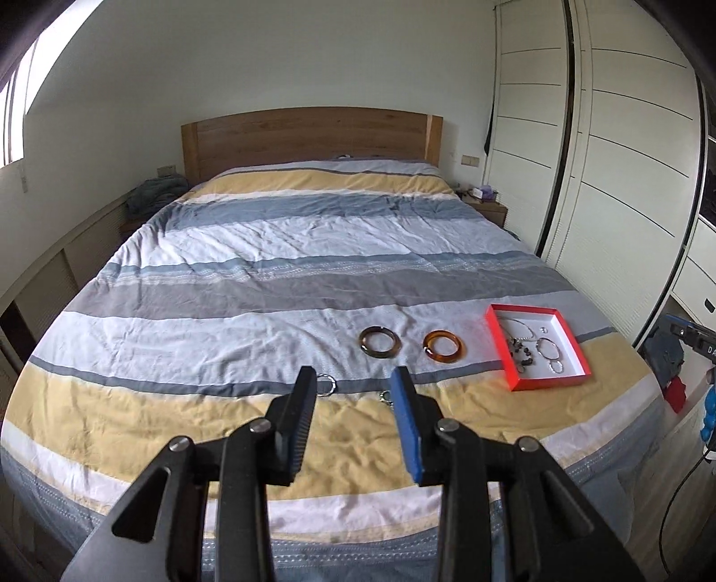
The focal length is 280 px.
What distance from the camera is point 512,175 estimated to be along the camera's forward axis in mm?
1652

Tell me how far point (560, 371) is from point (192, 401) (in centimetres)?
69.9

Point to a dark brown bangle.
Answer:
(379, 342)

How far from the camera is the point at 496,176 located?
6.022ft

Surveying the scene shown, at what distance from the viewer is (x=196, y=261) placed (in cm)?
73.5

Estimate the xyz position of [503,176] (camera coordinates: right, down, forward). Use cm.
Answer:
(116.3, -97.7, 175.1)

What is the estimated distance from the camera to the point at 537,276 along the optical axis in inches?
29.44

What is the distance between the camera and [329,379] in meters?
0.434

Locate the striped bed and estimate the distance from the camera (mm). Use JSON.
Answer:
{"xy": [313, 250], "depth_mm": 808}

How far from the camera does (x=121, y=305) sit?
0.529 meters

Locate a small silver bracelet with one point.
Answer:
(325,385)

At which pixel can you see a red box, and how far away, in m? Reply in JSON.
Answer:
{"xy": [491, 327], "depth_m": 0.537}

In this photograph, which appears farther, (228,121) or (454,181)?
(454,181)

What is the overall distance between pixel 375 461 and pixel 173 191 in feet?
6.446

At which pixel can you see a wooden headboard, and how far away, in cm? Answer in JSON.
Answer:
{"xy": [308, 134], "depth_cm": 158.2}

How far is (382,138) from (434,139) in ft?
1.305

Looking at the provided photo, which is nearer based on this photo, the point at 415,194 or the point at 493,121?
the point at 415,194

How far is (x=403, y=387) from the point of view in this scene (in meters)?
0.101

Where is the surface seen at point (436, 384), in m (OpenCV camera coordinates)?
(0.139, 0.141, 0.439)

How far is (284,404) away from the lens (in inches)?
3.56

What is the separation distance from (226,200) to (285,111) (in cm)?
80.8

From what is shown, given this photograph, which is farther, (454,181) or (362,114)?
(454,181)

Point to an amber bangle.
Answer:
[442,346]
